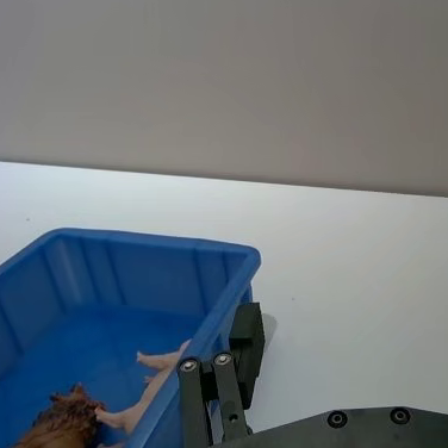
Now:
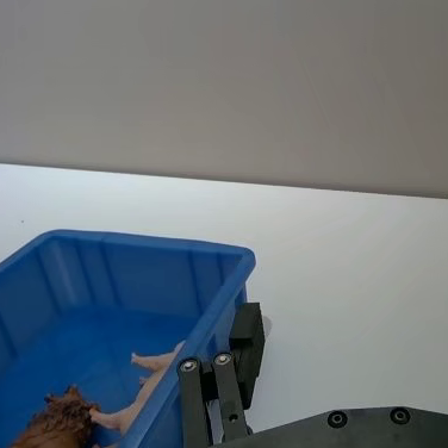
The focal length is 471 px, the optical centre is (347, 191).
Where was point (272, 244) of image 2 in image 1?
[276, 243]
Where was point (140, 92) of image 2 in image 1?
[144, 90]
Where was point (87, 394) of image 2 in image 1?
[92, 393]
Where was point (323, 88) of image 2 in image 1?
[328, 86]
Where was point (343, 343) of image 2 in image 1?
[349, 343]
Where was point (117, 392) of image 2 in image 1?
[122, 391]
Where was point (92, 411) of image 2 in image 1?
[97, 410]
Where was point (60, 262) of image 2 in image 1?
[65, 261]
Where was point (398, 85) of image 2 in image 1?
[404, 83]
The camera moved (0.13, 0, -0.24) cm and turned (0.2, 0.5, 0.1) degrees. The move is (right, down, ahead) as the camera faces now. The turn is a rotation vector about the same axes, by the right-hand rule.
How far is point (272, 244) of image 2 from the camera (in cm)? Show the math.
Match in image 1: (276, 243)
Lens distortion: small
Corrected for the turn = (276, 243) rotated by (-0.2, -0.5, -0.1) degrees = (272, 245)
Disparity in y = 245 - 244 = 1 px, too small to triangulate
Estimated depth ≈ 48.5 cm
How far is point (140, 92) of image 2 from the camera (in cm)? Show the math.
Match in image 1: (144, 90)
Lens distortion: small
Corrected for the turn = (144, 90) rotated by (-0.2, -0.5, -0.1) degrees = (139, 92)
Disparity in x = 139 - 140 = -1 px, too small to triangulate
Estimated depth ≈ 57.5 cm
